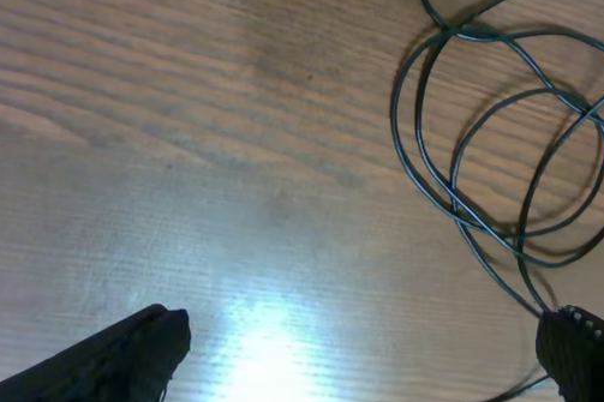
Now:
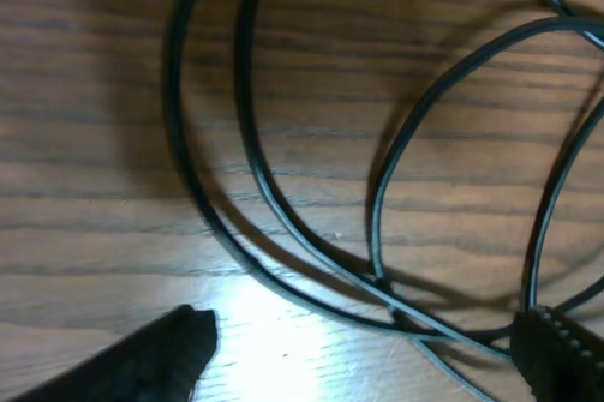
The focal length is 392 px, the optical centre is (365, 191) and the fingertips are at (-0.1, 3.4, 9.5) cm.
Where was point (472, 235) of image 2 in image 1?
[497, 183]
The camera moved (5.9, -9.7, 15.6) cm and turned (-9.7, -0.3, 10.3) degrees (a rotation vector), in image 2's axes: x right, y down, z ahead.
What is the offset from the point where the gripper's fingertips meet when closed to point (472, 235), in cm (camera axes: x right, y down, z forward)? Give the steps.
In image 1: (497, 183)
Lens distortion: small
Without the rotation = (497, 183) rotated by (9.7, 0.3, -10.3) degrees = (493, 91)
Parallax in y = 91 - 235 = -144 px
Pixels from centre = 91 - 191 = -100 px
Depth = (focal length * move down - pixels from centre * move ahead) / parallax = (392 * (-9.7) - (-100) * 15.6) / (-144) = (-3802.4 - (-1560)) / (-144) = -2242.4 / (-144) = 15.6 cm
Right of the camera = (x - centre x) * depth / focal length = (472 - 365) * 15.6 / 392 = 4.3 cm
Down from the camera = (y - centre y) * depth / focal length = (235 - 191) * 15.6 / 392 = 1.8 cm
From the fingertips = (right, down, depth) - fingertips = (4.3, 1.8, 15.6) - (-0.1, 3.4, 9.5) = (4.4, -1.6, 6.1) cm
Between the fingers? no
